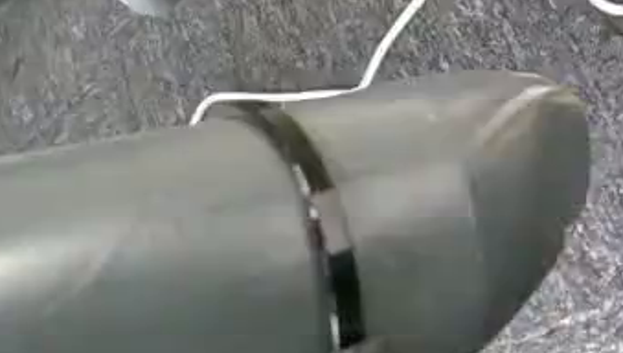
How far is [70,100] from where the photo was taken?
0.96m

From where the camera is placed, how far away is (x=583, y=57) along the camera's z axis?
0.61 metres

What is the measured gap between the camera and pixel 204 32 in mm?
842

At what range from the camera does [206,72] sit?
83.6 centimetres

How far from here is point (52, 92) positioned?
98.4 centimetres

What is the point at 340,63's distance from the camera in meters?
0.74

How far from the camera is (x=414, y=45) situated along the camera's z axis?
697 millimetres
